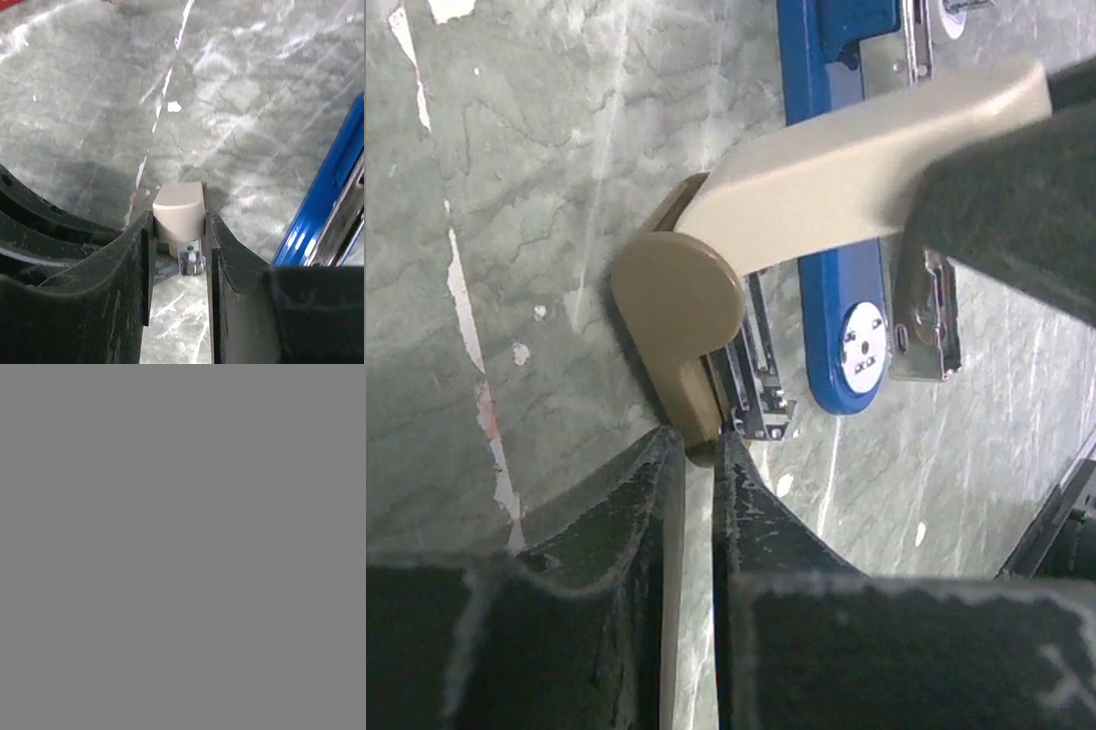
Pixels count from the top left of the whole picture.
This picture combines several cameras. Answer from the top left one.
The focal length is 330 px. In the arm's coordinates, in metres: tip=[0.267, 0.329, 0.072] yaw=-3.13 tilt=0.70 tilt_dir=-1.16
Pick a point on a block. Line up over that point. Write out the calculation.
Block: pixel (179, 209)
Spot straight below the gripper: (183, 221)
Gap right in the image ≈ 0.005 m
Gap up in the image ≈ 0.012 m
Image right, in the arm's axes = (cos(yaw), sin(yaw)) = (cos(-3.13), sin(-3.13)) = (-1.000, -0.012)
Image up, in the arm's axes = (-sin(yaw), cos(yaw)) = (0.012, -1.000)
Move = gap right × image right + gap up × image up = 0.005 × (-1.000, -0.012) + 0.012 × (0.012, -1.000) = (-0.005, -0.012) m
Target = tip + move = (0.267, 0.329) + (-0.005, -0.012) = (0.262, 0.317) m
Distance to move = √((-0.005)² + (-0.012)²) = 0.013 m
Already lined up (within 0.02 m)? 0.013 < 0.02, so yes
